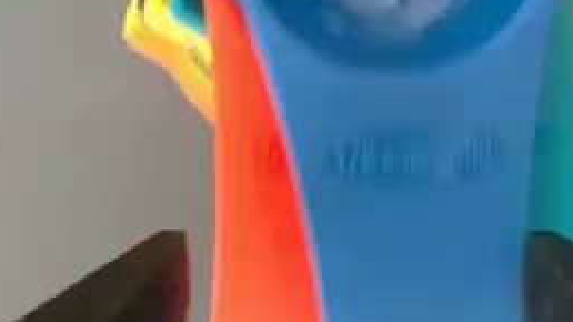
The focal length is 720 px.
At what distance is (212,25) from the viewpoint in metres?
0.11

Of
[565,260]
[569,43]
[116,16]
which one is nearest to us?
[565,260]

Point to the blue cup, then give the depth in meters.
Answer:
(398, 63), 0.109 meters

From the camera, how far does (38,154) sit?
196 millimetres

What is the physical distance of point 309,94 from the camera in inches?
4.27

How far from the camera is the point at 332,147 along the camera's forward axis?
0.359 feet

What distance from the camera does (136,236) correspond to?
0.643ft

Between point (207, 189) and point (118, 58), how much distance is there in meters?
0.04

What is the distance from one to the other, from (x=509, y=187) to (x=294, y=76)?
0.122 ft

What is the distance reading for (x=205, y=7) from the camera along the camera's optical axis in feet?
0.37

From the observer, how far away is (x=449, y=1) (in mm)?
115

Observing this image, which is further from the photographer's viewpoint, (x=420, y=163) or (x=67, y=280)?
(x=67, y=280)

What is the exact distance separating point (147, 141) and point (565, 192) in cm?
11.2

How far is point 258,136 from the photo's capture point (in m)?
0.11

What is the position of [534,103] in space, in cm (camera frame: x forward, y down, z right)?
(10.8, -0.9, 3.7)

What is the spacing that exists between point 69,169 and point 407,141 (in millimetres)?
116

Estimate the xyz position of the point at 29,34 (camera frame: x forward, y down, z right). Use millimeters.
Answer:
(192, -34, -69)

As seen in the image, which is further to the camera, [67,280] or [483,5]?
[67,280]
